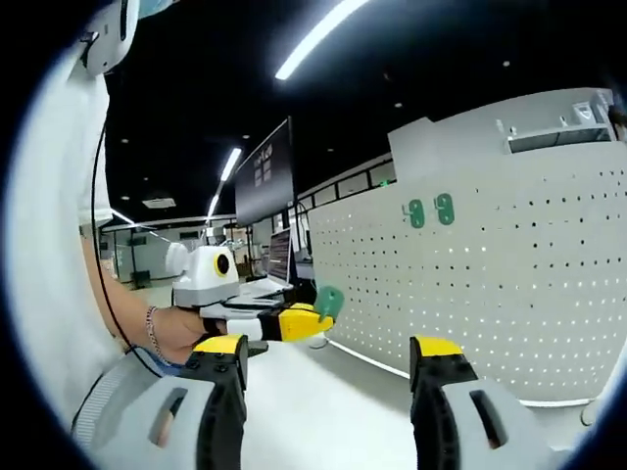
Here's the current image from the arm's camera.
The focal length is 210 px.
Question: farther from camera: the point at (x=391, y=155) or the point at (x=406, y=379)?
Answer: The point at (x=391, y=155) is more distant.

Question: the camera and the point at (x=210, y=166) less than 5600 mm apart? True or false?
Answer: true

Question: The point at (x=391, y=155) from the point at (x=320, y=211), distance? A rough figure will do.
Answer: Around 3481 mm.

